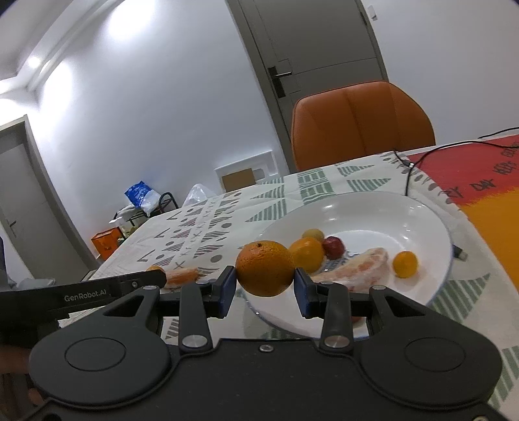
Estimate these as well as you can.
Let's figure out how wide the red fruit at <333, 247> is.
About 23 mm, judging by the image.
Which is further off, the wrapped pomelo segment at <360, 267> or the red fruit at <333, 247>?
The red fruit is farther.
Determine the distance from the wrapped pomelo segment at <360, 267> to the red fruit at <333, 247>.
That's roughly 44 mm.
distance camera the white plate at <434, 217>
The white plate at <434, 217> sits about 196 mm away.
